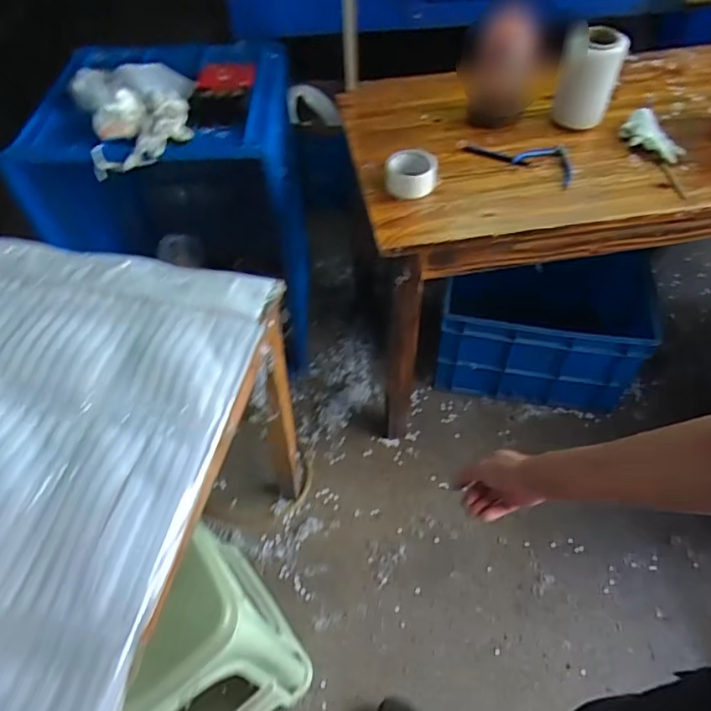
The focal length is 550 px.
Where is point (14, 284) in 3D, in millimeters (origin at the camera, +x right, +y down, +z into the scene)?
(-524, -109, 850)

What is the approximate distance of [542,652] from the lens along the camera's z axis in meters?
1.234

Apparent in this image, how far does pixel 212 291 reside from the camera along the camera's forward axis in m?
0.840

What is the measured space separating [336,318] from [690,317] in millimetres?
1202

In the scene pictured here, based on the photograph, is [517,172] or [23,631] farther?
[517,172]

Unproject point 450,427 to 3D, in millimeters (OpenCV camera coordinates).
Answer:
(277, 208, 1607)

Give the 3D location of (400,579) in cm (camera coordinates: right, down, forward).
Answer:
(10.8, 54.1, 133.3)

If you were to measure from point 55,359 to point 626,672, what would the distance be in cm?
128.4

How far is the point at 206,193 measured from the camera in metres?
1.766

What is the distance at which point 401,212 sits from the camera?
1022 mm

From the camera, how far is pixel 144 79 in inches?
47.65

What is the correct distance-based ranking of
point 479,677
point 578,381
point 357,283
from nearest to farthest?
point 479,677 < point 578,381 < point 357,283

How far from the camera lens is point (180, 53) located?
122.8 centimetres

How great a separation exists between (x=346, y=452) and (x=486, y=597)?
20.26 inches

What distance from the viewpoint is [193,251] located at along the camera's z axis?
1.563m

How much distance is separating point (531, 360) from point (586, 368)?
0.463ft

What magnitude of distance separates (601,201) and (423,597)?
3.109 feet

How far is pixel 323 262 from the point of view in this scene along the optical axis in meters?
2.013

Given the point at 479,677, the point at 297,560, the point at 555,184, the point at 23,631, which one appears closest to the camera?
the point at 23,631

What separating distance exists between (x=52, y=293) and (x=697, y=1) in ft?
5.718

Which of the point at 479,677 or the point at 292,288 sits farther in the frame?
the point at 292,288

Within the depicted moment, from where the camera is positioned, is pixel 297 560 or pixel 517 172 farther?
pixel 297 560

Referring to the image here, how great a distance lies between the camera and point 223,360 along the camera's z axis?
76.0 cm
